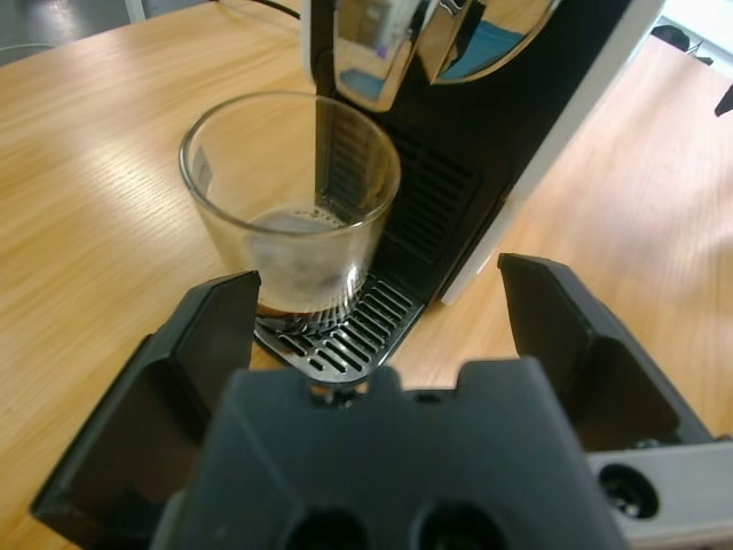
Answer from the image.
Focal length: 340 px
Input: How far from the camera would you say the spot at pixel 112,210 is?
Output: 21.1cm.
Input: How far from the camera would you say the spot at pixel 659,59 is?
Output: 56.3cm.
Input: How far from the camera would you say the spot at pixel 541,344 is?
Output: 9.6cm.
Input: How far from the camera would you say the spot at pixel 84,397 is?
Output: 15.7cm.
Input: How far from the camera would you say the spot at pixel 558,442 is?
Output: 4.6cm.
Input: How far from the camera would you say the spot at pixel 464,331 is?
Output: 21.4cm.
